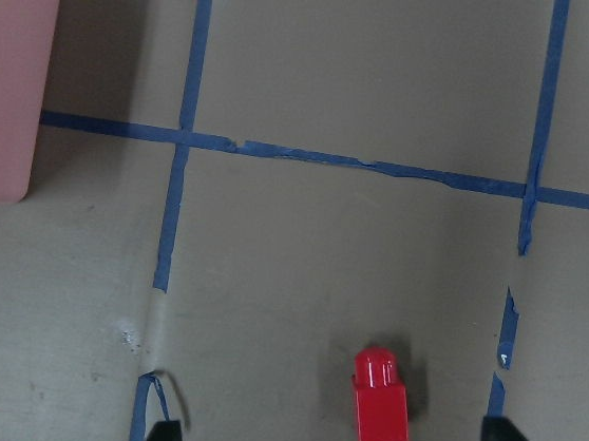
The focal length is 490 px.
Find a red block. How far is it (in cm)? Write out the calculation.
Location: (380, 406)
Edges: (355, 399), (406, 394)
Apparent span = sqrt((406 - 355)**2 + (399 - 394)**2) = 51 px
Actual span ~ 3.2 cm
Distance = focal length * actual span / apparent span = 490 * 3.2 / 51 = 30.7 cm
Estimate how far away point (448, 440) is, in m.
0.334
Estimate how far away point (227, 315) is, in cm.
33.5
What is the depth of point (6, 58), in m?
0.279
